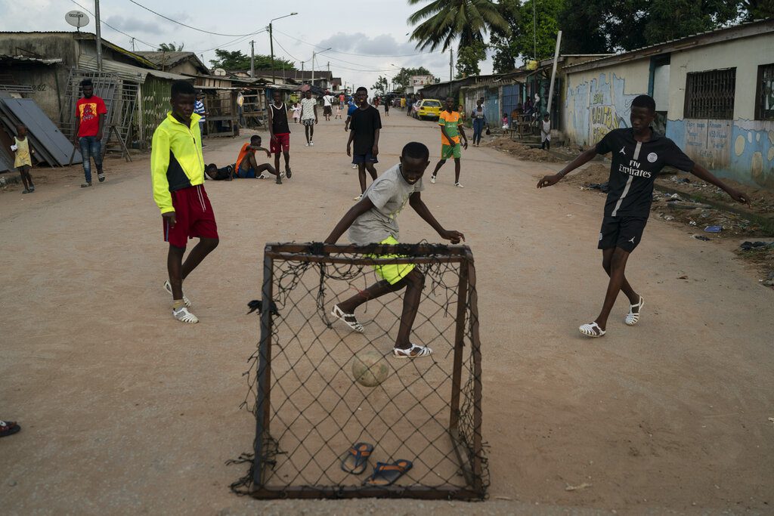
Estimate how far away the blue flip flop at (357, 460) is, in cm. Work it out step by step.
Edges: (363, 442), (349, 473)
Real span ≈ 17.2 cm
Apparent span = √((363 - 349)² + (473 - 442)²) = 34 px
Focal length ≈ 700 px
Depth = focal length × real span / apparent span = 700 × 17.2 / 34 = 354.1 cm
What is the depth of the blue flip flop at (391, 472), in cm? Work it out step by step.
Edges: (364, 482), (412, 462)
Real span ≈ 25.1 cm
Apparent span = √((412 - 364)² + (482 - 462)²) = 52 px
Depth = focal length × real span / apparent span = 700 × 25.1 / 52 = 337.9 cm
